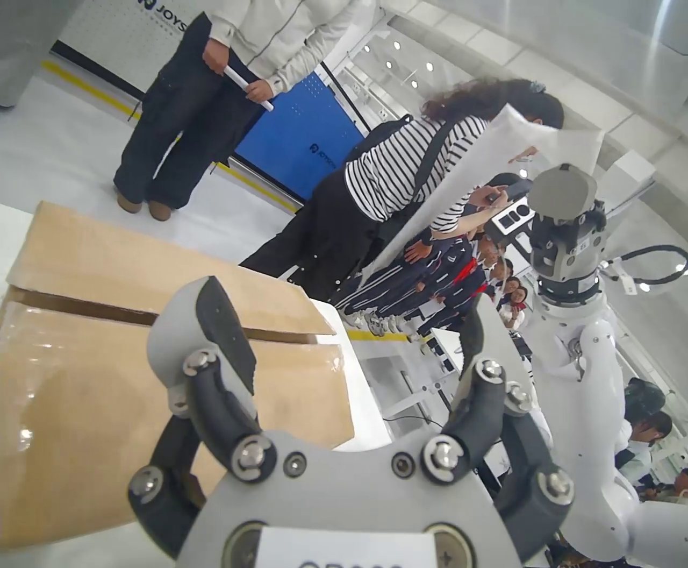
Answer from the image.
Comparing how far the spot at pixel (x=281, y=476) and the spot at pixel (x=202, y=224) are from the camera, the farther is the spot at pixel (x=202, y=224).
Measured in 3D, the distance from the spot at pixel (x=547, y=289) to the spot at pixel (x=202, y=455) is 15 inches.
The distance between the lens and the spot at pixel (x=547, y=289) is 12 inches.
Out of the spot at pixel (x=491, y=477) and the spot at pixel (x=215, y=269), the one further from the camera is the spot at pixel (x=491, y=477).
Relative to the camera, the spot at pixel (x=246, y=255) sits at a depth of 67 inches.
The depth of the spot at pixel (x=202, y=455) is 7 inches.
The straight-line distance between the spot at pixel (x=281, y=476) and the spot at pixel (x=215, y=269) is 11 inches.
